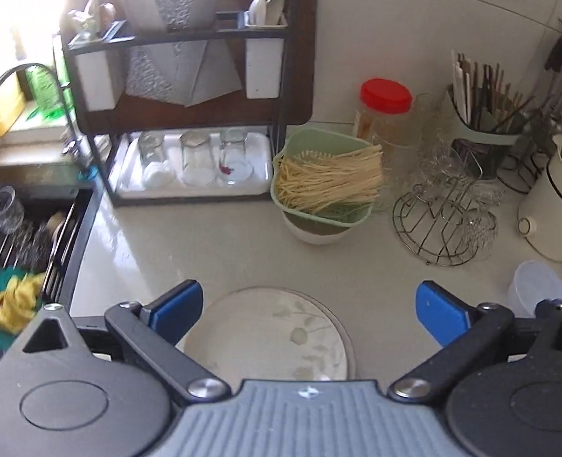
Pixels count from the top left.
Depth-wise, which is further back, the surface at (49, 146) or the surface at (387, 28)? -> That's the surface at (49, 146).
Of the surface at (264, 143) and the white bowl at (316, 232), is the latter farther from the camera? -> No
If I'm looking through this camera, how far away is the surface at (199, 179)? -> Estimated at 58.7 centimeters.
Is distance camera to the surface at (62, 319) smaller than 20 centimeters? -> Yes
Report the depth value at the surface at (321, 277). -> About 50.4 centimeters.
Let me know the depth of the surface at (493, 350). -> About 7.5 centimeters from the camera.
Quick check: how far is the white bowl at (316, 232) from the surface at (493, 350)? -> Close to 39.7 centimeters.
